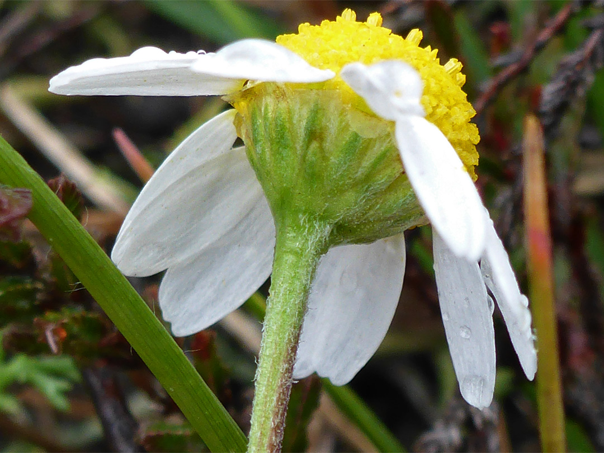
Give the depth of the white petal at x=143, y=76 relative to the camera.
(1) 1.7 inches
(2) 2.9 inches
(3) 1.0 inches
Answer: 1
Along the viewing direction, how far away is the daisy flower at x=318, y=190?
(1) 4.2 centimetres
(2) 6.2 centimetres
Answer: 1
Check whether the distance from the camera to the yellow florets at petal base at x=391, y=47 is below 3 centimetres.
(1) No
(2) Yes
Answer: 1
